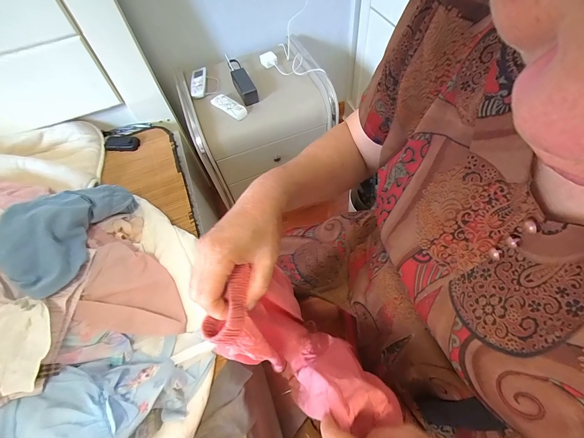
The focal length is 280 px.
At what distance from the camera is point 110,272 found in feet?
1.94

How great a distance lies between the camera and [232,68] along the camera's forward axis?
98.6cm

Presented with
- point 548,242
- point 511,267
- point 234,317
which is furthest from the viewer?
point 234,317

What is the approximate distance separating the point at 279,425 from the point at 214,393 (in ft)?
1.30

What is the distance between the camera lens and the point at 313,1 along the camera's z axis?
929 mm

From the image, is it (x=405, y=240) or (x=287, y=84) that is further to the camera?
(x=287, y=84)

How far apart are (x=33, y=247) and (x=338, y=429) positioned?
0.66 metres

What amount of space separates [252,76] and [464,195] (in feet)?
3.07

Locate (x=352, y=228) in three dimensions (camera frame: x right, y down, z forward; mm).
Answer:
(121, 18, 550)

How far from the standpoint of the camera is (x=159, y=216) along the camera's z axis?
71.3 cm

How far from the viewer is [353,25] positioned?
109.5cm

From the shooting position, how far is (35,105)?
0.84m

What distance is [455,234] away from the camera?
23.8 cm

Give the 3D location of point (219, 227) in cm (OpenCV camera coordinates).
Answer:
(-6.7, 0.8, 25.7)

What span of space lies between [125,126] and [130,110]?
6.9 centimetres

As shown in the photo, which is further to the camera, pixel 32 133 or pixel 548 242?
pixel 32 133

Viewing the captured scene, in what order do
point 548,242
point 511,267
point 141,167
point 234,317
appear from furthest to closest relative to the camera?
1. point 141,167
2. point 234,317
3. point 511,267
4. point 548,242

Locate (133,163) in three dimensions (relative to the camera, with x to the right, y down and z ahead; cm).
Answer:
(-50.8, -18.0, 89.8)

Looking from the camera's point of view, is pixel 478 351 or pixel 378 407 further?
pixel 378 407

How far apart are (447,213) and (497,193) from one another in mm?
41

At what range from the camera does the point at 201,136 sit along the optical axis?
88.1cm

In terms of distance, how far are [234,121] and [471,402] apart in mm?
871

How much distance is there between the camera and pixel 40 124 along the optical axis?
89.0 cm
